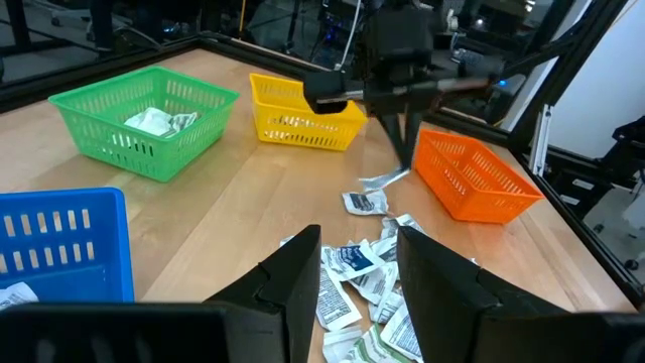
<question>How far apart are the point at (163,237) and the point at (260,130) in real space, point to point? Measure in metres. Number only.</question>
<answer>0.202</answer>
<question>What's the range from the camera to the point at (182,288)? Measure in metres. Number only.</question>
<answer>0.226</answer>
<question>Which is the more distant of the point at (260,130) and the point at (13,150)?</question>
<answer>point at (260,130)</answer>
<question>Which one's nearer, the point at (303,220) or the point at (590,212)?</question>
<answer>point at (303,220)</answer>
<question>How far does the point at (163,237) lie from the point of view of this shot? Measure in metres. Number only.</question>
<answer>0.258</answer>
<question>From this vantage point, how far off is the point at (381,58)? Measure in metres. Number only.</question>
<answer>0.276</answer>
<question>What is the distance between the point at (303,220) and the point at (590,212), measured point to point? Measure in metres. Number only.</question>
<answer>0.765</answer>
